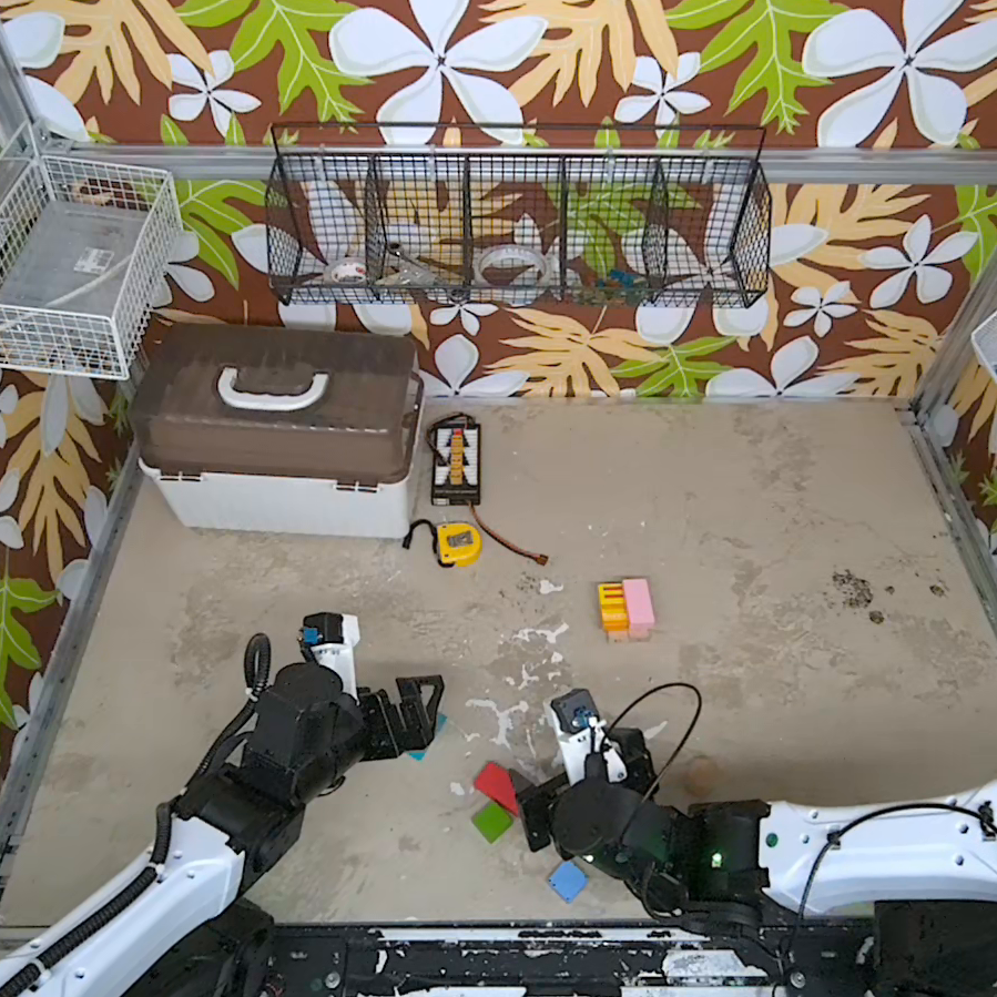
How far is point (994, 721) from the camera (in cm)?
93.2
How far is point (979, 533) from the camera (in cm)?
114.1
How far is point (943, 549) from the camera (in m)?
1.074
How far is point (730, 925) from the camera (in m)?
0.576
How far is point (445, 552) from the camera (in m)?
1.037
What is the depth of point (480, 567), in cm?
105.5
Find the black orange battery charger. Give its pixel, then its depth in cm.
(455, 457), 114.2 cm
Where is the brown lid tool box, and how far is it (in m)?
(280, 458), 0.973 m
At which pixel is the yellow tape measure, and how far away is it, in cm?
(460, 545), 104.4 cm
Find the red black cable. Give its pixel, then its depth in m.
(538, 557), 1.051 m
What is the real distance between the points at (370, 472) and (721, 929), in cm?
59.2
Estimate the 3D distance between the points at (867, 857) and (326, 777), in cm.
42.9
